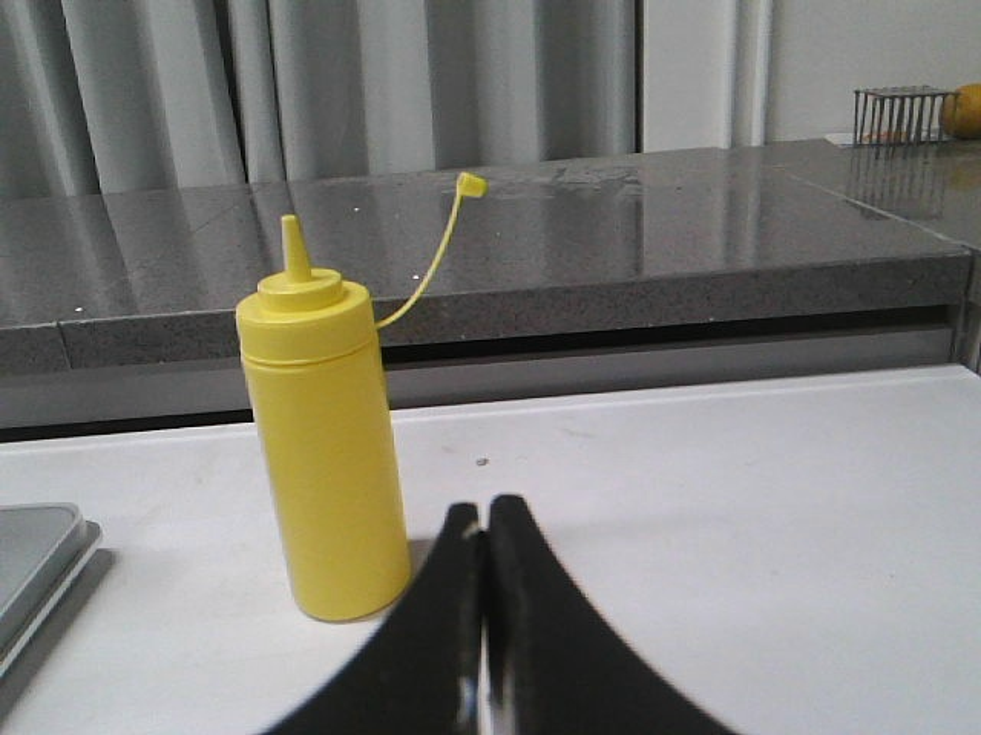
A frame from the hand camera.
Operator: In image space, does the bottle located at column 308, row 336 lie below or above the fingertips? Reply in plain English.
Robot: The bottle located at column 308, row 336 appears above the fingertips in the image.
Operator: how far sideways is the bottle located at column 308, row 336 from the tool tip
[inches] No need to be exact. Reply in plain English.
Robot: Looks like 3 in to the left.
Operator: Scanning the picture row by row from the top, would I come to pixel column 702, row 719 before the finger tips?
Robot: No.
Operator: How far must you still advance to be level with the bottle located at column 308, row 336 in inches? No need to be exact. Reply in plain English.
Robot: 8 in forward.
